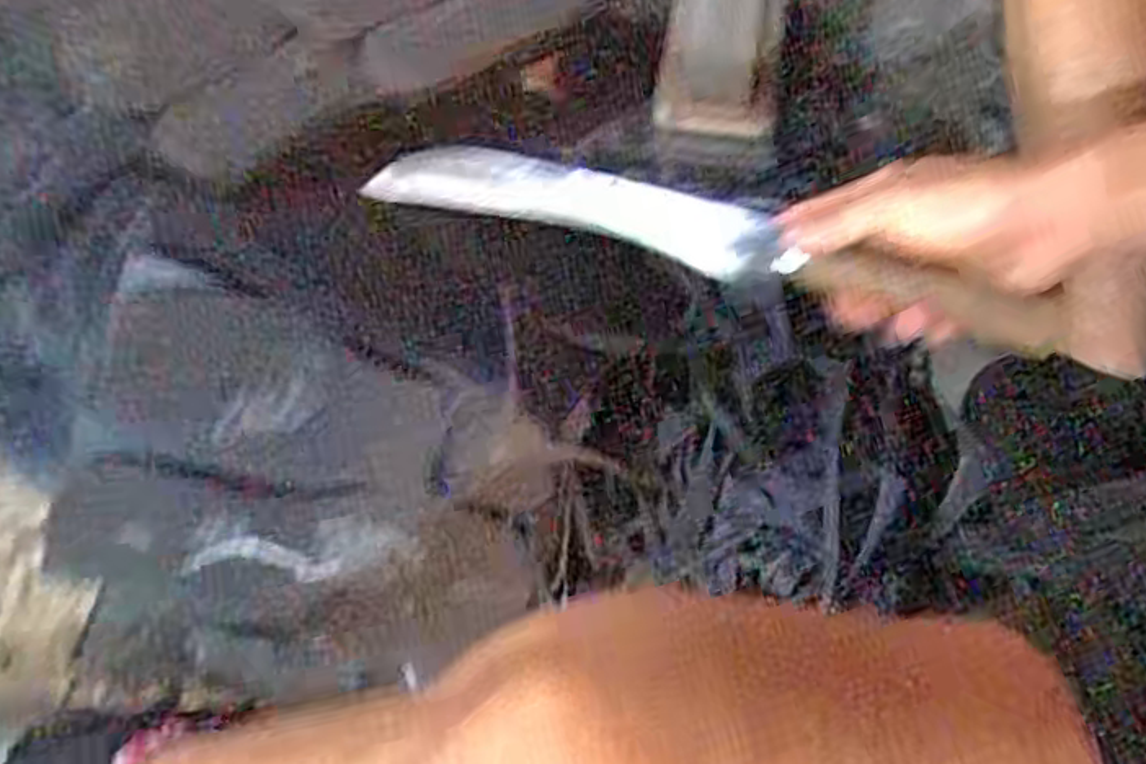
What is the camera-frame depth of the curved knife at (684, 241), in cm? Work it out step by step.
Edge pixels: (393, 161), (1064, 322)
True size parallel to the image plane ≈ 34.3 cm
Size in the image = sqrt((1064 - 393)^2 + (322 - 161)^2) = 690 px
Focal length ≈ 970 px
Distance from the camera = focal length * true size / size in the image = 970 * 34.3 / 690 = 48.2 cm
